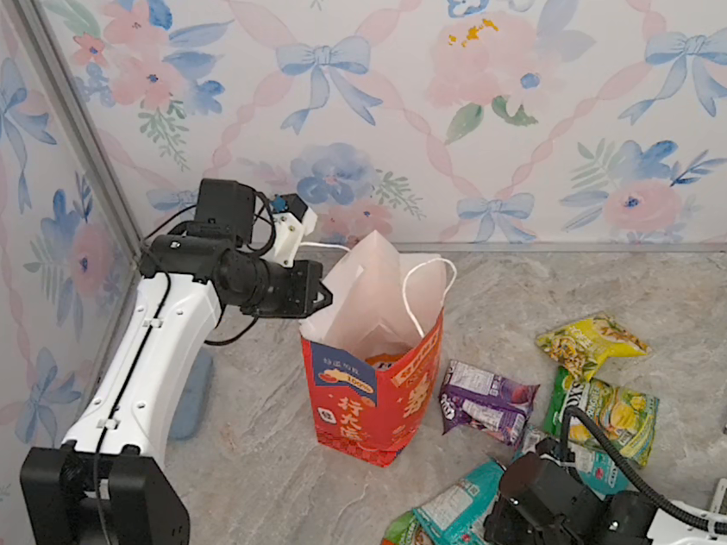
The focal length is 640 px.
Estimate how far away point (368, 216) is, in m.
1.216
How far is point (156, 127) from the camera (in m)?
1.068
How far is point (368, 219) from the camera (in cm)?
122.0
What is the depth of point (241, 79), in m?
1.009
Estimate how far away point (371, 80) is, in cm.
100.6
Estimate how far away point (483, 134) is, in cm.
108.3
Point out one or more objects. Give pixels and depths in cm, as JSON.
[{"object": "yellow corn snack bag", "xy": [582, 347], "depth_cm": 104.3}, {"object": "purple snack packet", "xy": [490, 404], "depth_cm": 97.1}]
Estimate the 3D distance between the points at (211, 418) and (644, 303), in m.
0.768
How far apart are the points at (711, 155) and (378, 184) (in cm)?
58.3
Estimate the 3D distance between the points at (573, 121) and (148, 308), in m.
0.777
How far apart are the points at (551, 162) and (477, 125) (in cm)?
15.2
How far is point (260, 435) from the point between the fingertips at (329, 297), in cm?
27.9
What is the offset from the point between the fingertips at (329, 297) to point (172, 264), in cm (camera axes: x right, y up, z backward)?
-11.1, 2.4, 25.8
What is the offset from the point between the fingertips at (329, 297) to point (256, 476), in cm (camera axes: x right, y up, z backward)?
-11.7, -25.8, -9.7
